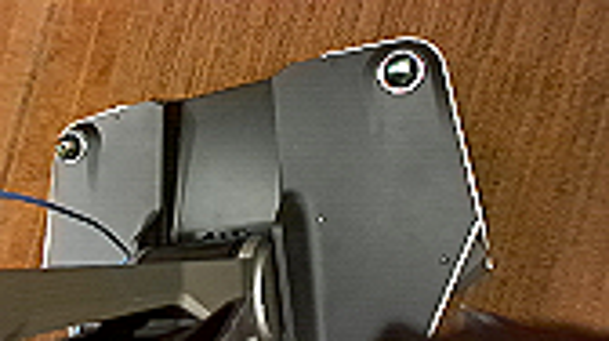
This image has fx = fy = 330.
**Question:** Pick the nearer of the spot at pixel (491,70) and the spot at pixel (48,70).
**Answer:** the spot at pixel (491,70)

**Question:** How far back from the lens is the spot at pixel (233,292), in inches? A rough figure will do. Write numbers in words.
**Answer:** thirteen inches

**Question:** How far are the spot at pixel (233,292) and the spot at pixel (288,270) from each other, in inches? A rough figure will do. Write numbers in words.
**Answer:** four inches

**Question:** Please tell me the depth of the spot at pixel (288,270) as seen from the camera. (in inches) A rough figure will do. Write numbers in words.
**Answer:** sixteen inches

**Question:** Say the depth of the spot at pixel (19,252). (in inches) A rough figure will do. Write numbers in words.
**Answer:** thirty-five inches

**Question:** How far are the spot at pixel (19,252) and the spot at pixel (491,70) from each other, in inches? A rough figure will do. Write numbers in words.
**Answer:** forty-nine inches

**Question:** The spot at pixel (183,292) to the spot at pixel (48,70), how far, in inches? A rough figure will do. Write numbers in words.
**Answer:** thirty-nine inches

